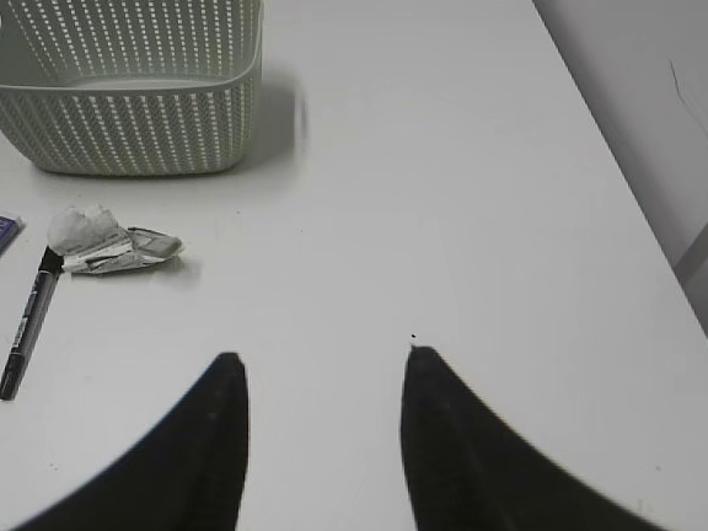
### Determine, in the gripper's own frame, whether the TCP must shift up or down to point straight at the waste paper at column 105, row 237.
down

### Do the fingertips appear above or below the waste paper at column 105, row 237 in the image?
below

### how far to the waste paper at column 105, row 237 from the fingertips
32.3 cm

